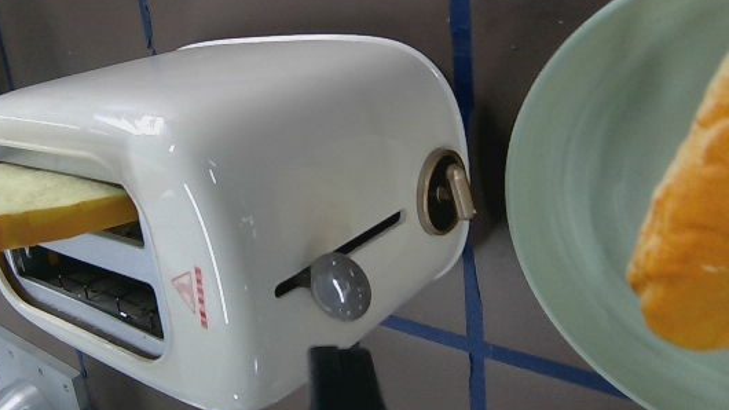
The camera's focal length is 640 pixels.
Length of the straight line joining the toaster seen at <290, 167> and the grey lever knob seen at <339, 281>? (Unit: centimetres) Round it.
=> 5 centimetres
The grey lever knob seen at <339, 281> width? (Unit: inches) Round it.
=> 1 inch
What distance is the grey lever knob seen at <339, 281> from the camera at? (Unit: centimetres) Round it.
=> 25 centimetres
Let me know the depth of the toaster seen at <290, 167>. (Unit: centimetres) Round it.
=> 26 centimetres
